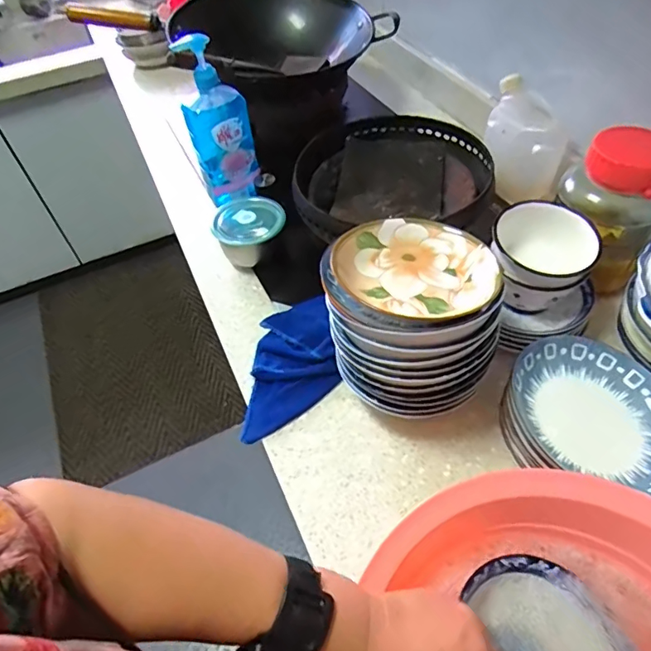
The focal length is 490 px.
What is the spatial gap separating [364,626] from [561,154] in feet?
2.476

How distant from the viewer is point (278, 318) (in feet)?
2.271

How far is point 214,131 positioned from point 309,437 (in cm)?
50.2

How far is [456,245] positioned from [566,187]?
0.690ft

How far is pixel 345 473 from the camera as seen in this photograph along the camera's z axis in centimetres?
56.6

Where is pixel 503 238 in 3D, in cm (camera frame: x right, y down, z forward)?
(23.9, -11.7, 66.0)

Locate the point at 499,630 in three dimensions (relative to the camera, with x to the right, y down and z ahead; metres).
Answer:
(0.152, 0.267, 0.431)

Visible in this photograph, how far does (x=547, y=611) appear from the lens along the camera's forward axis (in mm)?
430

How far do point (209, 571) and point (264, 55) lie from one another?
104.9 cm

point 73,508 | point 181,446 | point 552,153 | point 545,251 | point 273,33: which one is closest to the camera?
point 73,508

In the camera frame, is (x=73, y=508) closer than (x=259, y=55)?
Yes

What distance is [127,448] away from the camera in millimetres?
1481

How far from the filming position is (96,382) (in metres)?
1.542

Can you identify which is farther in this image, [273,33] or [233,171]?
[273,33]

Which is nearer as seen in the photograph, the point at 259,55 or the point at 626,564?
the point at 626,564

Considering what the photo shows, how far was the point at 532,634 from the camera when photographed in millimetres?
426

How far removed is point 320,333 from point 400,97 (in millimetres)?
733

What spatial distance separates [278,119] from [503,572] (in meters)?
0.841

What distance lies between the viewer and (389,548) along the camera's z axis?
1.314 ft

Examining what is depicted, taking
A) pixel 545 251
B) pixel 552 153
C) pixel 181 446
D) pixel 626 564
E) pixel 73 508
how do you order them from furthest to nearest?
1. pixel 181 446
2. pixel 552 153
3. pixel 545 251
4. pixel 626 564
5. pixel 73 508

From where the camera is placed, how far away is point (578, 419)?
51.4 centimetres

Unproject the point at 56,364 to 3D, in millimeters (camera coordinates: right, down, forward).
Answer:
(-860, 123, 1576)

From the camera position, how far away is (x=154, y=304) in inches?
67.26
